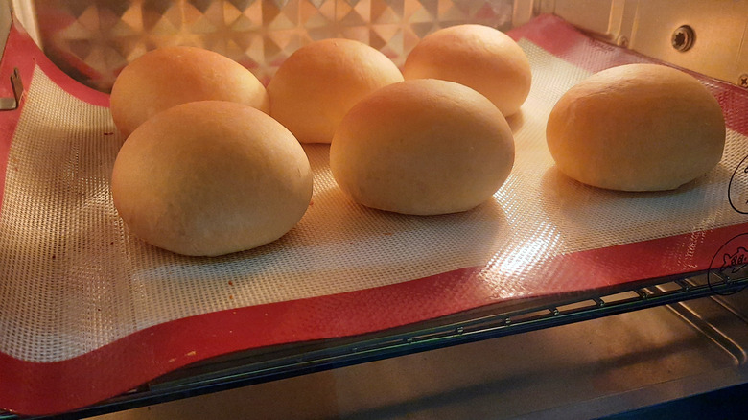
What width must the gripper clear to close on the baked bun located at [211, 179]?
3.3 in
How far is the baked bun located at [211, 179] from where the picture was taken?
16.3 in
